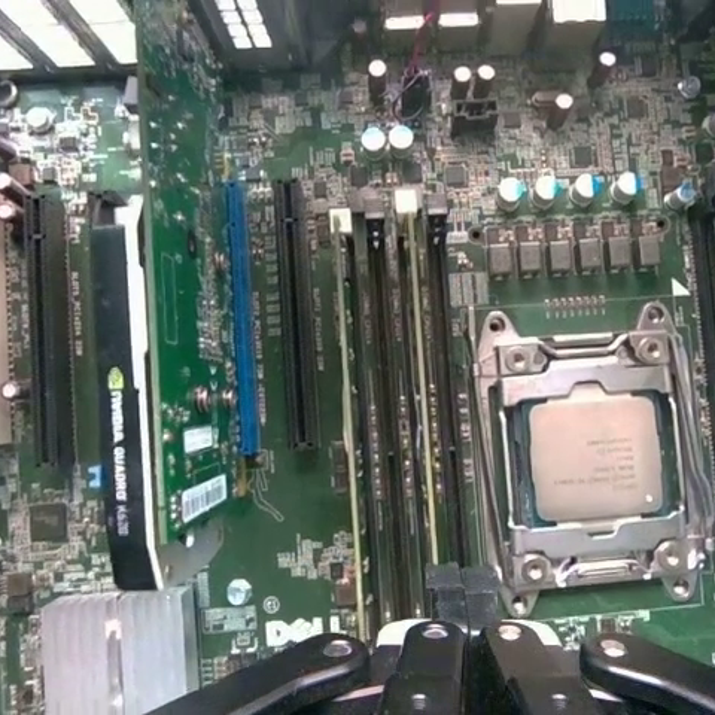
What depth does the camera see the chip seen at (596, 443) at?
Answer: 0.196 meters
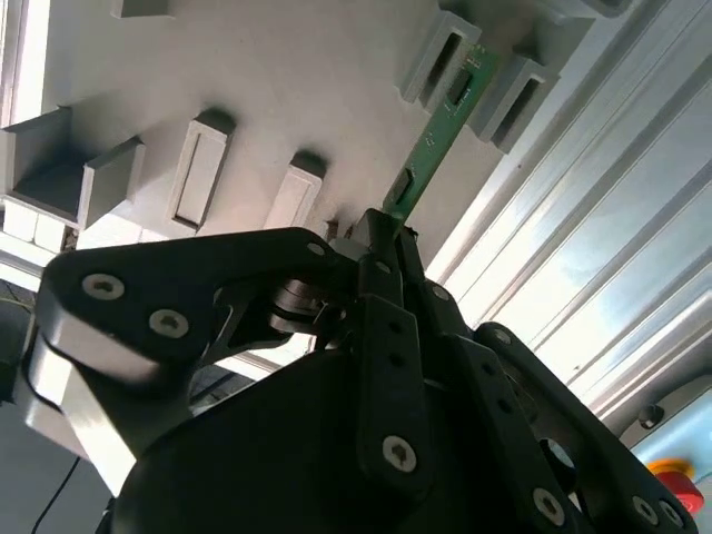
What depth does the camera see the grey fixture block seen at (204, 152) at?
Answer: 0.205 meters
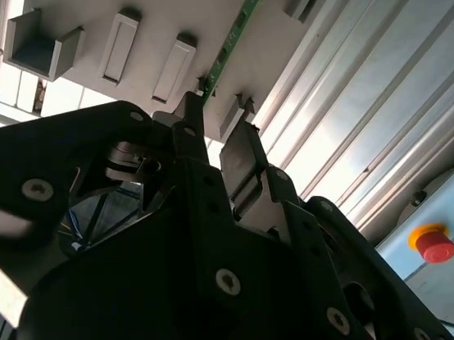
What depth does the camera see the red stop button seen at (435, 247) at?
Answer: 0.290 meters
